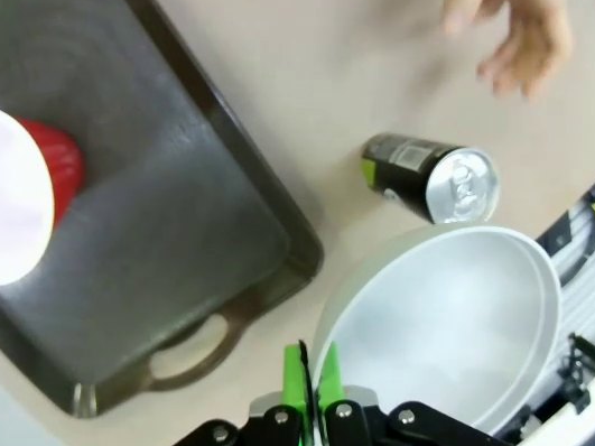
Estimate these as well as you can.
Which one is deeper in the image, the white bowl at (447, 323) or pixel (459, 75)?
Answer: Pixel (459, 75).
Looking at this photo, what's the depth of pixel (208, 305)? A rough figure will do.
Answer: 34 centimeters.
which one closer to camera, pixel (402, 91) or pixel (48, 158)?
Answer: Pixel (48, 158).
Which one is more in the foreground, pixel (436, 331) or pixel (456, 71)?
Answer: Pixel (436, 331).
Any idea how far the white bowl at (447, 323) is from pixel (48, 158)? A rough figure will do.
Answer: 21 centimeters.
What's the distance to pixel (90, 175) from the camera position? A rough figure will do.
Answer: 28 centimeters.
